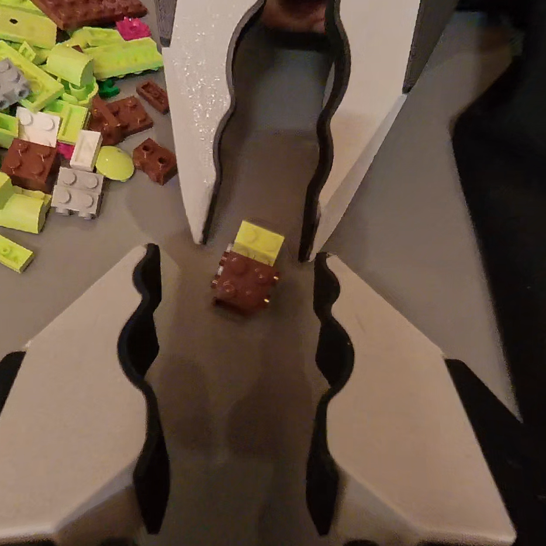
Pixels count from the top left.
**Order pixel <187, 432> and pixel <462, 140> by distance to the camera: which is closest?
(A) pixel <462, 140>
(B) pixel <187, 432>**
B

**From pixel <370, 400>, how far is pixel <462, 140>?
(A) 14.4 inches
(B) 7.6 inches
(C) 27.5 inches
(D) 52.5 inches**
B

**What's the spatial distance between pixel <206, 284> and pixel <52, 254>?
(A) 4.6 inches
(B) 2.2 inches**
B

**Please tell me the depth of pixel <152, 355> as seen from the camera.
(A) 4.0 inches
(B) 2.7 inches
(C) 1.8 inches
(D) 1.2 inches**
A

